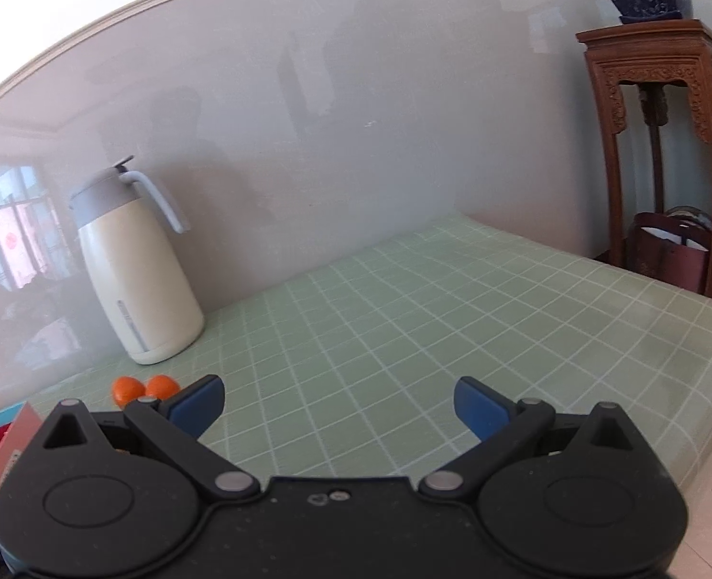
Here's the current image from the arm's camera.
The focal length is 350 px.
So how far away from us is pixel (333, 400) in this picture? About 0.277 metres
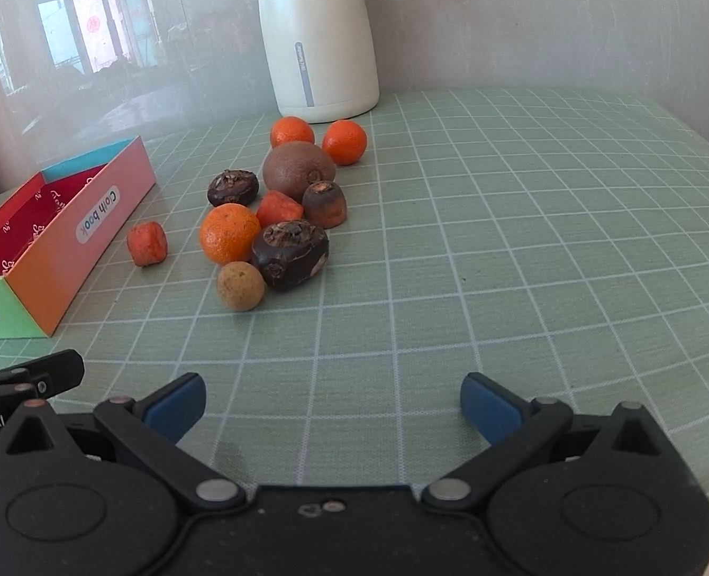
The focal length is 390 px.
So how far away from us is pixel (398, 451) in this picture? About 0.144 metres
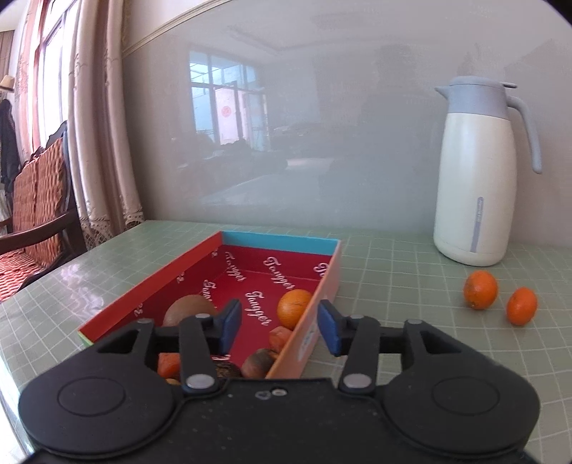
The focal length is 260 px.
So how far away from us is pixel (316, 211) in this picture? About 0.515 metres
